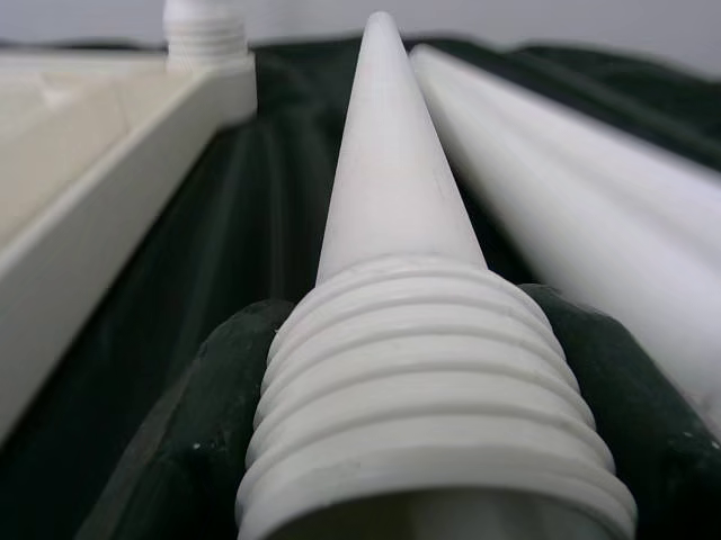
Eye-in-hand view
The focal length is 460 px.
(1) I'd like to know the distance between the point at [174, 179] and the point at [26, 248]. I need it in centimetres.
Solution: roughly 11.7 centimetres
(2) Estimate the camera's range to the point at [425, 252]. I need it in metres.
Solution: roughly 0.080 metres
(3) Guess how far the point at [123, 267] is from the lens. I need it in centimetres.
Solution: roughly 18.9 centimetres
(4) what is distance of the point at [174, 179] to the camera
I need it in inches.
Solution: roughly 9.3 inches
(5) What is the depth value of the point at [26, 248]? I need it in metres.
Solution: roughly 0.126 metres
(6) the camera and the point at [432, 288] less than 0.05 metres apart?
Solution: no
